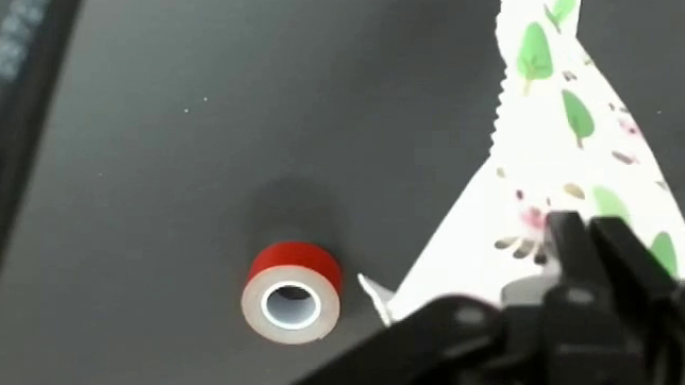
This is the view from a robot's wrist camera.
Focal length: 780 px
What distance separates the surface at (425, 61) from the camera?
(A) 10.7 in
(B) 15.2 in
B
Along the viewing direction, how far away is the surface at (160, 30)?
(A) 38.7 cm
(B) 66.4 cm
A
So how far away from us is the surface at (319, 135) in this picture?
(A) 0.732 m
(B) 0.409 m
B
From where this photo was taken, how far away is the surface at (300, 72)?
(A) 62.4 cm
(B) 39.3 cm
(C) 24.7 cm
B
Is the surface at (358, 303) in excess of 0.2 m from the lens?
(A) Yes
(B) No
A
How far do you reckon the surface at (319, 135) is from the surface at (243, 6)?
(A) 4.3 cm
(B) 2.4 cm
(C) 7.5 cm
C
